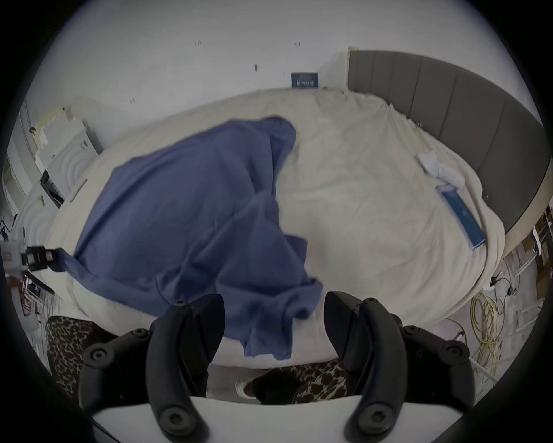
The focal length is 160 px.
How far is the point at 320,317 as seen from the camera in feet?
0.509

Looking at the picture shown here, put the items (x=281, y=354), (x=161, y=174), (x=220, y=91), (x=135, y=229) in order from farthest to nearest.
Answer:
1. (x=220, y=91)
2. (x=161, y=174)
3. (x=135, y=229)
4. (x=281, y=354)

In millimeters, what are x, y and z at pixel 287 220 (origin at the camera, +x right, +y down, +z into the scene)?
(13, -2, 218)

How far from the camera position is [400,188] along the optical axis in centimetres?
23.1

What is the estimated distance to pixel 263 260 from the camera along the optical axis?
0.181 metres

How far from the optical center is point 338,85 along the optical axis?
32.72 inches

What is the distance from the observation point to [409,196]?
219mm

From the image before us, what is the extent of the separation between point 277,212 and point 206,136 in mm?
324

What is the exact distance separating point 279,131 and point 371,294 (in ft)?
1.161

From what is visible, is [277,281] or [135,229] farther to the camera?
[135,229]

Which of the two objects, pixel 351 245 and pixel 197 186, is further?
pixel 197 186

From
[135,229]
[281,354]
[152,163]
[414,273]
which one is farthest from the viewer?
[152,163]

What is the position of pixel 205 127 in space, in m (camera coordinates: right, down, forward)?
(-0.237, -0.316, 0.454)

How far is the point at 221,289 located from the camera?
17.1 cm

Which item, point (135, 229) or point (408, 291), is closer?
point (408, 291)

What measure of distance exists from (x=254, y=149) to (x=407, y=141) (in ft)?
1.295

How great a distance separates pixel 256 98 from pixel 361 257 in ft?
2.645

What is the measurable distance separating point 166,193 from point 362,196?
0.354 metres

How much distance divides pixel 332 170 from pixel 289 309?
0.229m

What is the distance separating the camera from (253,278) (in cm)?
17.3

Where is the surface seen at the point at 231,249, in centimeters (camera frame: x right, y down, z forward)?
(-5.7, 3.4, 19.6)

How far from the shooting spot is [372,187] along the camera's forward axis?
23.7 centimetres

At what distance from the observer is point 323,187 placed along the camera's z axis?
24.6 centimetres
